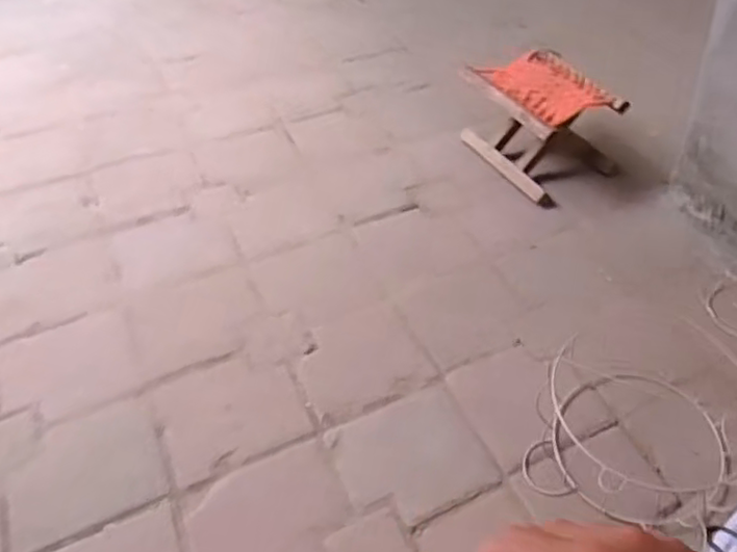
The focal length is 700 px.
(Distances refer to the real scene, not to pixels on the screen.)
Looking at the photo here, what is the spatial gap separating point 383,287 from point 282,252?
22.6 centimetres

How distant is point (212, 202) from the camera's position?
149.4cm

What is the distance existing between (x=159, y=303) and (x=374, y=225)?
0.415m

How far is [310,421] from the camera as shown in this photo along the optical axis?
108.0 cm

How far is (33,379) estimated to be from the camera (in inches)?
47.87

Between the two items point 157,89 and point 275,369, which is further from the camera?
point 157,89

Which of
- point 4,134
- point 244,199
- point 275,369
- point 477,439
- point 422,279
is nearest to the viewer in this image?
point 477,439

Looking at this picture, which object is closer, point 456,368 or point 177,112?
point 456,368

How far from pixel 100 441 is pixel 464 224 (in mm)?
725

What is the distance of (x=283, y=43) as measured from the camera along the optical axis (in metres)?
2.010

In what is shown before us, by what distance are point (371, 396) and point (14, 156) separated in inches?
40.99

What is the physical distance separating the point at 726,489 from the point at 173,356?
0.877 meters

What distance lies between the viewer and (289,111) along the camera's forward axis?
5.701 feet

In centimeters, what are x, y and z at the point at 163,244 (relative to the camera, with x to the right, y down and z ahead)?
(-37.3, -6.0, 141.0)

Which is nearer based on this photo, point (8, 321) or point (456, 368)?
point (456, 368)

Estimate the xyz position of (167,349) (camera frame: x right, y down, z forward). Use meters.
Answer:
(-0.316, 0.119, 1.216)

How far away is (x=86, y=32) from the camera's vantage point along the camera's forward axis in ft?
7.029

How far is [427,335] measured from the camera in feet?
3.874

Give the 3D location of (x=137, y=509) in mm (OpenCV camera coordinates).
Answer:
(-300, 315, 1023)

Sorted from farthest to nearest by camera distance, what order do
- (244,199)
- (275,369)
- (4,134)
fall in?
(4,134)
(244,199)
(275,369)

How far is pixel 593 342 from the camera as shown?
113.6 centimetres

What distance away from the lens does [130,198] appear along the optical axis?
1521 mm

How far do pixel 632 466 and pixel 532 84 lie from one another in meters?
0.839
